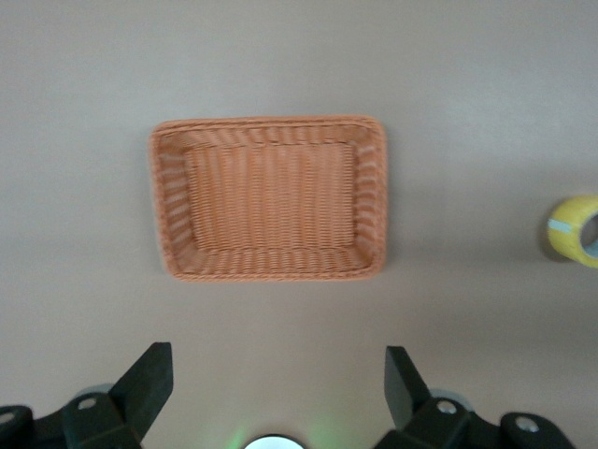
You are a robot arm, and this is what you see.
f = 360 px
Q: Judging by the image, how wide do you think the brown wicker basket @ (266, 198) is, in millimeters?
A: Just about 244 millimeters.
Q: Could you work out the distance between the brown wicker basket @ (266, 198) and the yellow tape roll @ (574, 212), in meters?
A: roughly 0.484 meters
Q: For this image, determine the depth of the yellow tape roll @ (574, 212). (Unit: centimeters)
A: The yellow tape roll @ (574, 212) sits about 56.0 centimeters away.
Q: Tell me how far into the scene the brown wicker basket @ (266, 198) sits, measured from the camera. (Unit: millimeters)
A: About 595 millimeters.
